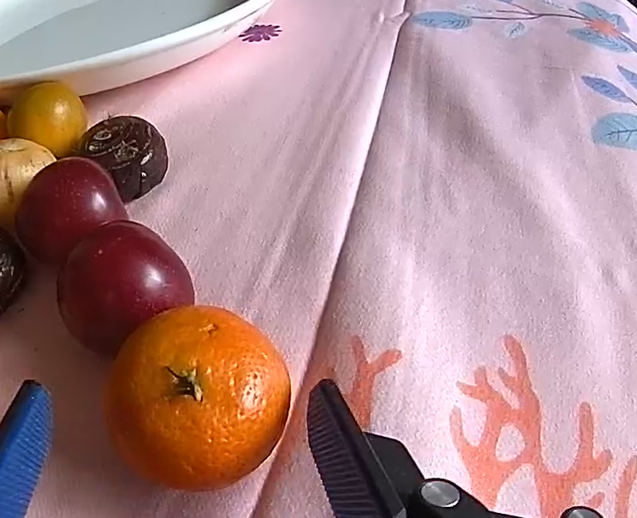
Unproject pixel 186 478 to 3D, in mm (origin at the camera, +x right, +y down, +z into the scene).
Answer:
(-27, 48, 106)

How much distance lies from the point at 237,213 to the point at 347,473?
120 mm

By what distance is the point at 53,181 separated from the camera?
15.5cm

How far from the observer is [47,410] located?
0.10m

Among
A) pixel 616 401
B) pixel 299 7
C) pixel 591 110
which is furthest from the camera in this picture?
pixel 299 7

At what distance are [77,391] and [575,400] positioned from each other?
0.484 feet

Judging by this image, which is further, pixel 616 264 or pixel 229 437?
pixel 616 264

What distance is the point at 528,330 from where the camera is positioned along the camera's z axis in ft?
0.51

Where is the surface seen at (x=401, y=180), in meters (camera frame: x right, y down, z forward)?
(0.033, -0.030, 0.201)

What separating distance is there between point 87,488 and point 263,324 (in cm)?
7.0

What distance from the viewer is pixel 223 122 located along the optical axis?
0.761ft

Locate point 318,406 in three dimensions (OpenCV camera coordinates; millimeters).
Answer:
(1, 32, 112)

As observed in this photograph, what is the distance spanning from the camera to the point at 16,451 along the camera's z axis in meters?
0.08

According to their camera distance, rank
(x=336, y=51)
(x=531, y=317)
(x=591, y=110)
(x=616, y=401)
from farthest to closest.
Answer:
(x=336, y=51) > (x=591, y=110) > (x=531, y=317) > (x=616, y=401)

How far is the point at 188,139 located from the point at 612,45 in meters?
0.26

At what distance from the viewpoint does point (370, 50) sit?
275 millimetres

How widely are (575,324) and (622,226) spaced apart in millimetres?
56

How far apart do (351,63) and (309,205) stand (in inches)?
4.34

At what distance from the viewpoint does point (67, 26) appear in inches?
12.02

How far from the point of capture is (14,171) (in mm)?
165

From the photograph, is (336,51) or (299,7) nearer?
(336,51)

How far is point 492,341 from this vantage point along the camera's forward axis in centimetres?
15.4

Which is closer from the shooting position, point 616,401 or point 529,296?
point 616,401
